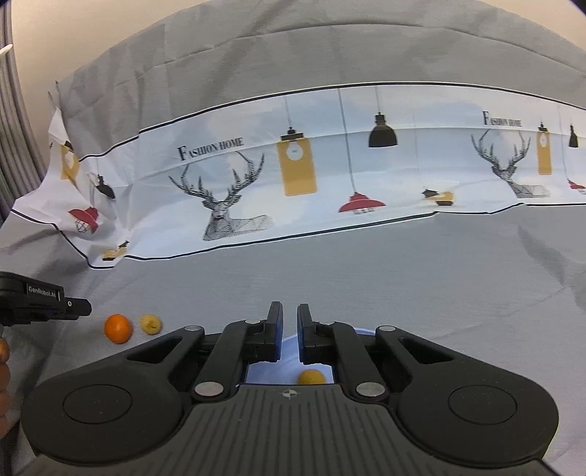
Between the surface at (x=71, y=134) and the surface at (x=206, y=186), what's the distance in centimeters? Just the number.
38.7
Which is nearer in depth, the surface at (x=404, y=368) or the surface at (x=71, y=134)?
surface at (x=404, y=368)
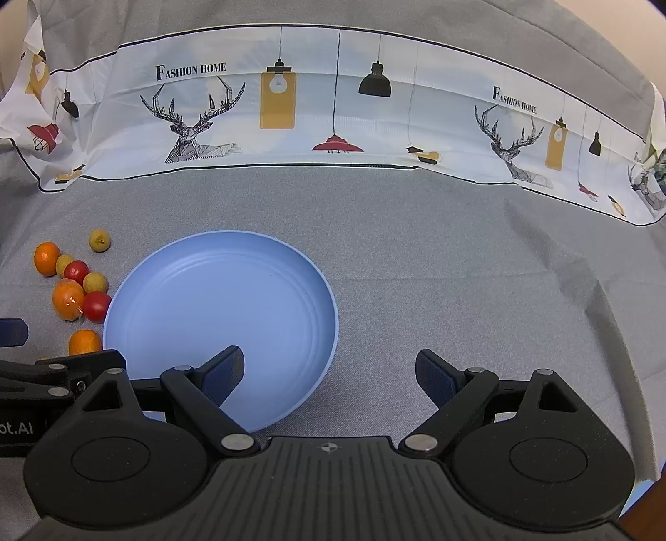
Between the surface at (x=245, y=38) and the surface at (x=141, y=182), what's the distance in centimeters? Just the number.
29.3
Which is nearer in depth, the surface at (x=446, y=179) or the surface at (x=141, y=182)?
surface at (x=141, y=182)
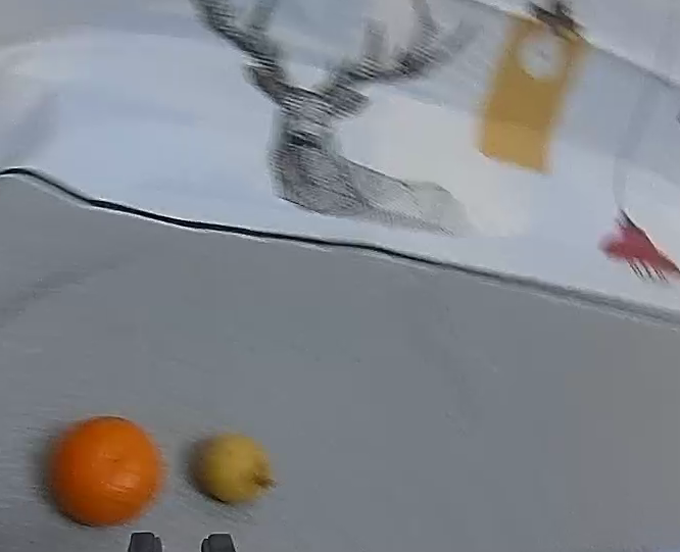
Between the surface at (x=452, y=28) and the surface at (x=587, y=140), what's the distance in centimeters? Just the number.
13.9
Which is nearer in depth, the surface at (x=587, y=140) or the surface at (x=166, y=411)?
surface at (x=166, y=411)
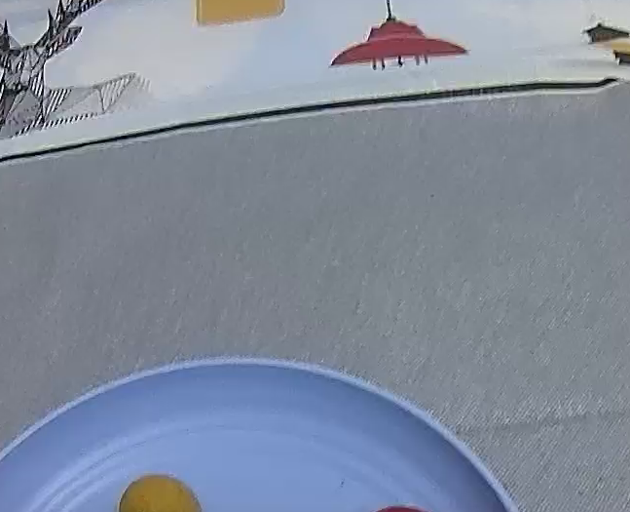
Between the surface at (x=283, y=463) and the surface at (x=401, y=29), what's the distance in centimeters? Just the number.
31.3
Which is nearer in depth, the surface at (x=120, y=106) or the surface at (x=283, y=463)?
surface at (x=283, y=463)
